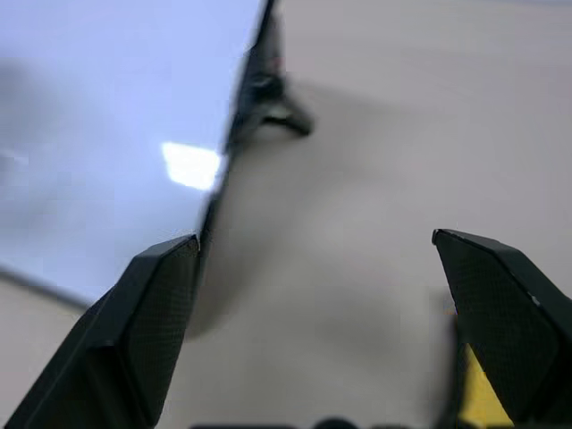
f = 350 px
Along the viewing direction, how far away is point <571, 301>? Roughly 6.4 cm.
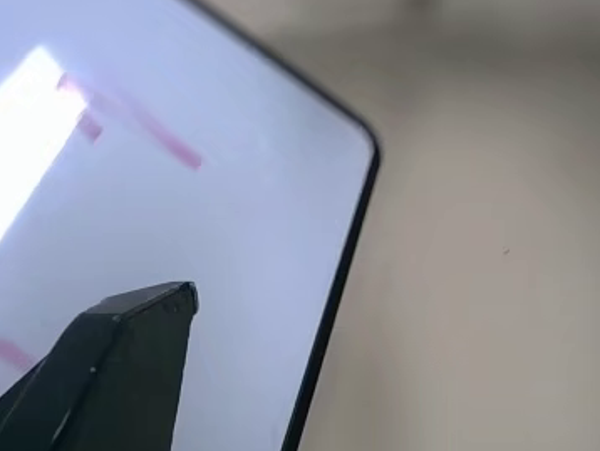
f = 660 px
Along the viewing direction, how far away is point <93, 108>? Roughly 18.3 cm.
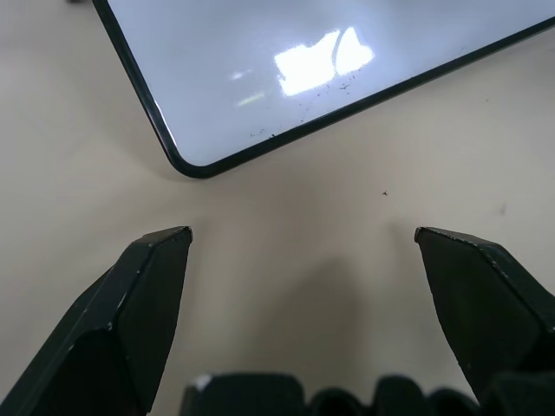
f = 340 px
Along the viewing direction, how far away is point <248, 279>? Roughly 11.4 cm.
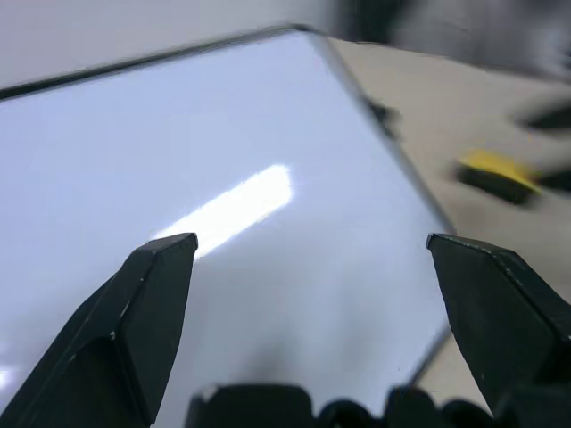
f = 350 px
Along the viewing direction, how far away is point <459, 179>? Roughly 32.0 cm.
